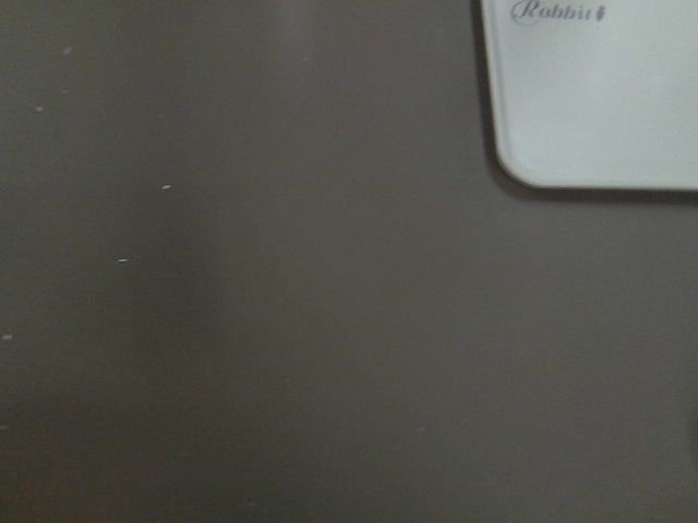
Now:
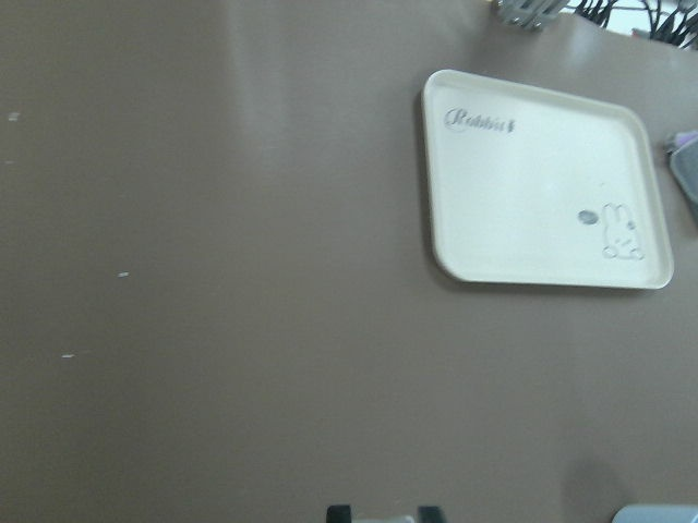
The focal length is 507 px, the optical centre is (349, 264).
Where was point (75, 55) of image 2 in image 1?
out of view
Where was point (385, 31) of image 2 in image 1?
out of view
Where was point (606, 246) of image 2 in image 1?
out of view
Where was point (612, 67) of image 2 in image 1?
out of view
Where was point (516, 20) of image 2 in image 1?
out of view
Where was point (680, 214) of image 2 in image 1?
out of view
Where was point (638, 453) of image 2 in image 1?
out of view
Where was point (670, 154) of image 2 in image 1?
out of view
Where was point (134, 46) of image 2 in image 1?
out of view
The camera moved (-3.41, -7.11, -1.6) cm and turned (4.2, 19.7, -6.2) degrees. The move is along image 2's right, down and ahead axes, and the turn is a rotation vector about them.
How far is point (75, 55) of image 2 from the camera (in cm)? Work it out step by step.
Same point in image 1: out of view, so can't triangulate
Estimated depth ≈ 39.7 cm
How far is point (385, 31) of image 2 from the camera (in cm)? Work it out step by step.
Same point in image 1: out of view, so can't triangulate
Estimated depth ≈ 52.1 cm
